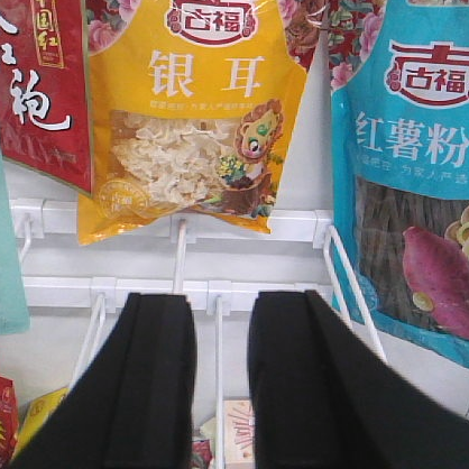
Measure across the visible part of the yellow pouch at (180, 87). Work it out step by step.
Real span ≈ 16.8 cm
Edge pixels: (91, 80), (299, 97)
Span in the image = √((299 − 91)² + (97 − 80)²) = 209 px
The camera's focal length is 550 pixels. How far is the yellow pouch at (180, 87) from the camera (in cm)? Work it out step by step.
Distance = focal length × real span ÷ span in the image = 550 × 16.8 ÷ 209 = 44.2 cm
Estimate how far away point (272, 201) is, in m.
0.509
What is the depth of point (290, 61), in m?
0.440
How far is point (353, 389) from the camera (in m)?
0.078
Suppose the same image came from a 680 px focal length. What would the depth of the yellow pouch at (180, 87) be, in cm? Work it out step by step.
Distance = focal length × real span ÷ span in the image = 680 × 16.8 ÷ 209 = 54.7 cm
